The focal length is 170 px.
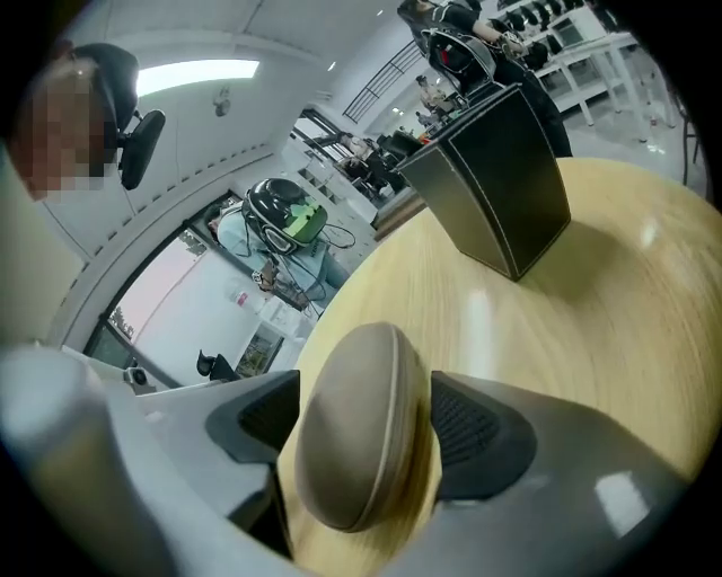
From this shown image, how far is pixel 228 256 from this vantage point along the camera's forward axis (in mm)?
1885

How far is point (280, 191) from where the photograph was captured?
70.6 centimetres

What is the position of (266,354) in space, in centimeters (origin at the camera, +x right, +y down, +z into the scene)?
(-122.3, 86.8, 198.7)

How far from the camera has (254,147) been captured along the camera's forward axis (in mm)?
2119

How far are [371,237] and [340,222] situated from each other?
61.3 cm

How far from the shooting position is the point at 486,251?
0.394ft

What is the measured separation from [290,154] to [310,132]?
6.177 ft

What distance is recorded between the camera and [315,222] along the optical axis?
0.783 meters

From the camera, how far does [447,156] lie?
0.073m

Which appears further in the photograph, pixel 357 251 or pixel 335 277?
pixel 357 251

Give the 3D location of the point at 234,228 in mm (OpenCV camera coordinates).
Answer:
(-667, -319, 753)

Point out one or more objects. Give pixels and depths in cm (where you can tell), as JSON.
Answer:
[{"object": "glasses case", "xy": [355, 424]}, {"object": "table", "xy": [587, 326]}, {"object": "dark box", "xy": [503, 191], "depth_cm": 7.6}]

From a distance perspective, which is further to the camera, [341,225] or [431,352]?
[341,225]

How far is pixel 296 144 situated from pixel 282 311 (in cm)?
366.6

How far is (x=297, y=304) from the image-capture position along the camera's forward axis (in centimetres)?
225.4

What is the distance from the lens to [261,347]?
196.9cm

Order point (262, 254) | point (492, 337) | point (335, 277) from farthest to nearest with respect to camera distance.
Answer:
point (335, 277) → point (262, 254) → point (492, 337)

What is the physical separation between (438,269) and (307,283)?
86.2cm
